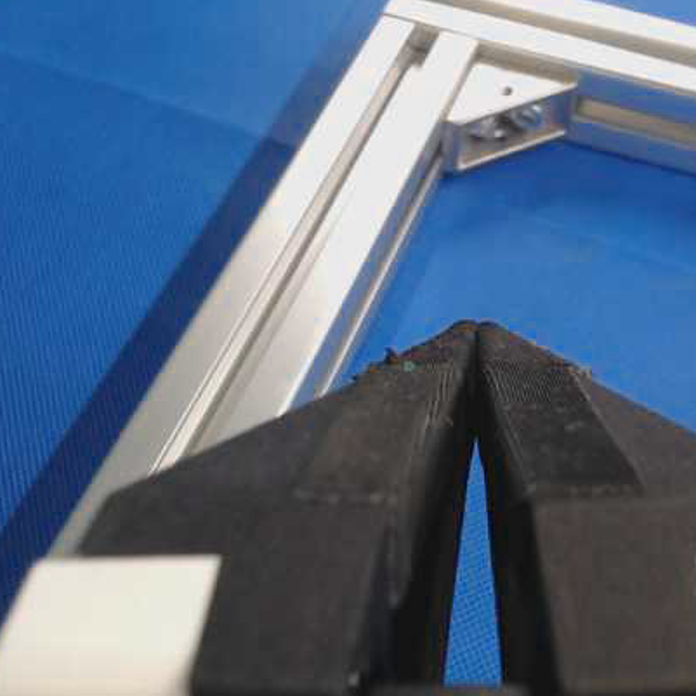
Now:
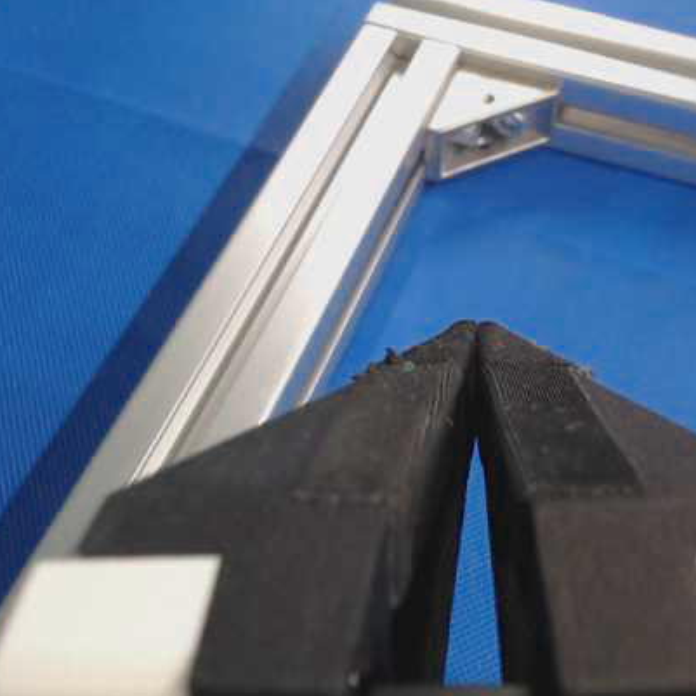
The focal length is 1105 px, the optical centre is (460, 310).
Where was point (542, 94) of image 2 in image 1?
[560, 87]
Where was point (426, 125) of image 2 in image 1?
[443, 118]
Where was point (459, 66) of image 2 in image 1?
[476, 59]
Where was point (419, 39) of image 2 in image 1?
[437, 31]
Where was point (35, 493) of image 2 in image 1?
[53, 481]
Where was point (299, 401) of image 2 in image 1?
[315, 395]
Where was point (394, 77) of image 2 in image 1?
[412, 69]
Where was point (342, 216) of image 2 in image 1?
[360, 207]
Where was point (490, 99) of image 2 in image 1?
[508, 92]
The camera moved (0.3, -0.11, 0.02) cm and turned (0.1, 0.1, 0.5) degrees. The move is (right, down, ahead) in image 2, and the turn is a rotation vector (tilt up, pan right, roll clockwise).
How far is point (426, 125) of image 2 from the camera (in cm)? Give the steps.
In image 1: (443, 118)
Lens distortion: small
Without the rotation = (443, 118) rotated by (-0.1, -0.1, -0.5) degrees = (439, 120)
Shift in x = 439 - 426 = 13 px
Pixels from centre = 439 - 460 = -21 px
Depth = (focal length * move right - pixels from centre * move ahead) / shift = (1105 * 0.3 - (-21) * 0.02) / 13 = (331.5 - (-0.42)) / 13 = 331.92 / 13 = 25.5 cm
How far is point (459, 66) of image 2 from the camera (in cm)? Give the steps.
In image 1: (476, 59)
Lens distortion: small
Without the rotation = (476, 59) rotated by (-0.1, -0.1, -0.5) degrees = (472, 61)
Shift in x = 472 - 459 = 13 px
Pixels from centre = 472 - 460 = 12 px
Depth = (focal length * move right - pixels from centre * move ahead) / shift = (1105 * 0.3 - 12 * 0.02) / 13 = (331.5 - 0.24) / 13 = 331.26 / 13 = 25.5 cm
